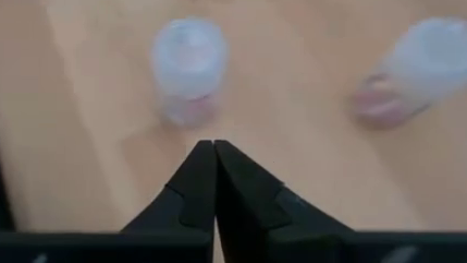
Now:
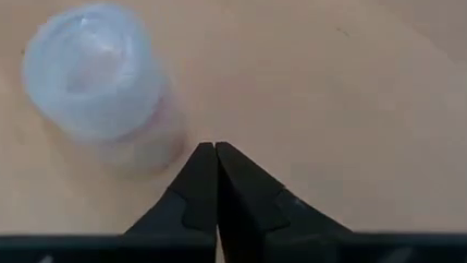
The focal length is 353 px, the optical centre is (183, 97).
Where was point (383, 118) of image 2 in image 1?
out of view
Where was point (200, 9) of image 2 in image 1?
out of view
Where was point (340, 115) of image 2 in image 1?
out of view
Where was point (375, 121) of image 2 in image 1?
out of view
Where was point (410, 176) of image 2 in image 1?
out of view
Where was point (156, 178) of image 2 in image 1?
out of view
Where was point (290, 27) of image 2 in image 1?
out of view
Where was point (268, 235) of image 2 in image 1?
on the gripper
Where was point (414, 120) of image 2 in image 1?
out of view
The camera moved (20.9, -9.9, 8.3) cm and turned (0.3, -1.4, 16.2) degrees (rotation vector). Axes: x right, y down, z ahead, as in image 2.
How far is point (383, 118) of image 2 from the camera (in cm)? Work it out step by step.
Match in image 1: out of view, so can't triangulate
Depth by eye ≈ 13.1 cm
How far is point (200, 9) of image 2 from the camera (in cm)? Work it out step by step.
Match in image 1: out of view, so can't triangulate
Depth by eye ≈ 16.1 cm
